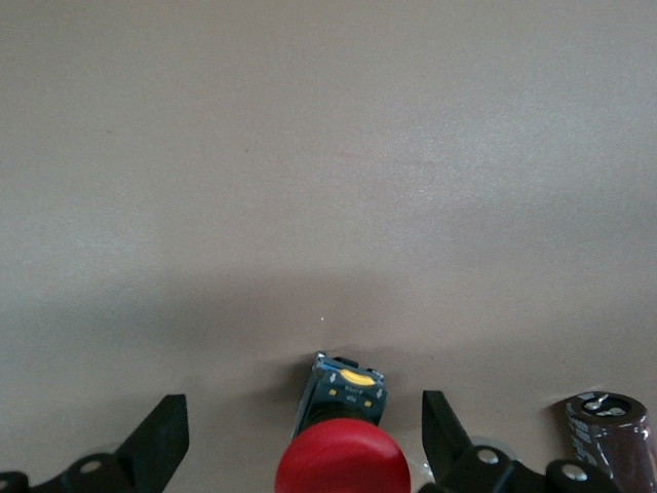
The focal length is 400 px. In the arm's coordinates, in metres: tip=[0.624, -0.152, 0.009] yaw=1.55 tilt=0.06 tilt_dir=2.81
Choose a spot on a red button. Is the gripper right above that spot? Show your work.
Red button: pixel (338, 461)
Where the gripper would land: (306, 401)
Error right in the picture ≈ 0.011 m
Error up in the picture ≈ 0.001 m
Picture right, in the arm's axes = (cos(yaw), sin(yaw)) = (cos(1.55), sin(1.55)) = (0.021, 1.000)
Picture up, in the arm's axes = (-sin(yaw), cos(yaw)) = (-1.000, 0.021)
Move = error right * picture right + error up * picture up = 0.011 * (0.021, 1.000) + 0.001 * (-1.000, 0.021) = (-0.001, 0.011) m
Target = tip + move = (0.624, -0.152) + (-0.001, 0.011) = (0.623, -0.141) m
Distance to move = sqrt((-0.001)^2 + 0.011^2) = 0.011 m
Lined up (within 0.02 m)? 0.011 < 0.02, so yes
